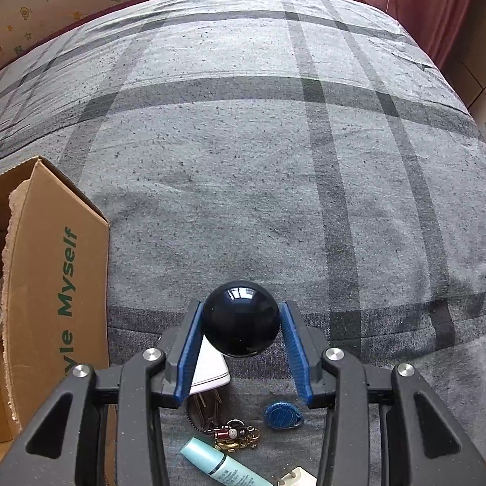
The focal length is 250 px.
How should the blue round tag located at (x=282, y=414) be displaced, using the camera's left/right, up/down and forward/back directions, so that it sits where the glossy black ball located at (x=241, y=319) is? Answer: 3.2 cm left, 10.4 cm up, 6.0 cm back
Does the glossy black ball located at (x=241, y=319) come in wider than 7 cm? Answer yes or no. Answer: no
